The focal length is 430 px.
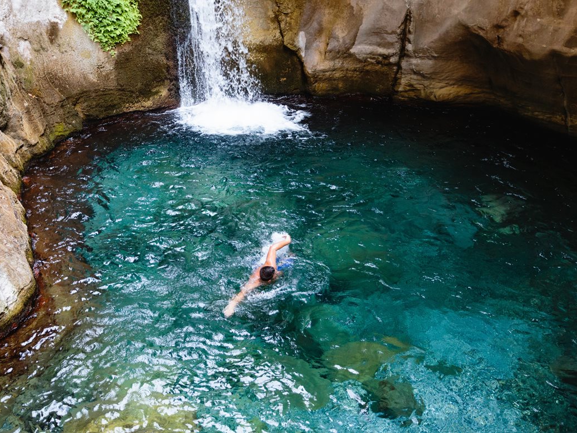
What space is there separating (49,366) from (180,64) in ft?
25.3

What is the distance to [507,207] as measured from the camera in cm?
697

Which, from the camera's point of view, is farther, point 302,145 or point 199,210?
point 302,145

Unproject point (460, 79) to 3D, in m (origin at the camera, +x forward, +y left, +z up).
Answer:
(9.56, -3.78, 3.01)

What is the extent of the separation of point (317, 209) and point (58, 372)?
418 cm

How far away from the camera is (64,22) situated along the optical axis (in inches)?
332

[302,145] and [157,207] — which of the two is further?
[302,145]

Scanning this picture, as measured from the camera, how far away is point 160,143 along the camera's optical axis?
8.72 metres

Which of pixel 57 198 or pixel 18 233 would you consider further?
pixel 57 198

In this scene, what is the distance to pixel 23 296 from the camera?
15.8ft

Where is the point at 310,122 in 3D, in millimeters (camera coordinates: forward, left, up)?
(9755, -500, 2150)

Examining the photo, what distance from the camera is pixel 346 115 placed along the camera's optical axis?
10.1m

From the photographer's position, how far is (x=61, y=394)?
4.06 meters

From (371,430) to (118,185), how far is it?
18.6ft

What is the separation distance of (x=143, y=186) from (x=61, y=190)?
4.46 feet

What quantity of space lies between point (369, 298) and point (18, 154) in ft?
21.4

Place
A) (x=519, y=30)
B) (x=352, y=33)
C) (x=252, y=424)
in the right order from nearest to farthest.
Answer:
(x=252, y=424) < (x=519, y=30) < (x=352, y=33)

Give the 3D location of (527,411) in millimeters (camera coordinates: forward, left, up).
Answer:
(4079, -2227, -1821)

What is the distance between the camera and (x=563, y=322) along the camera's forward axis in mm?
5008

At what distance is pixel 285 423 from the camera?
3.93m

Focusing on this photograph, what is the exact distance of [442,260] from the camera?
5934mm

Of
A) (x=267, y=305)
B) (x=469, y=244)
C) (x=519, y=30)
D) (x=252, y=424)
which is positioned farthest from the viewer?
(x=519, y=30)

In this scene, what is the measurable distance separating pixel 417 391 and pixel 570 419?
135cm
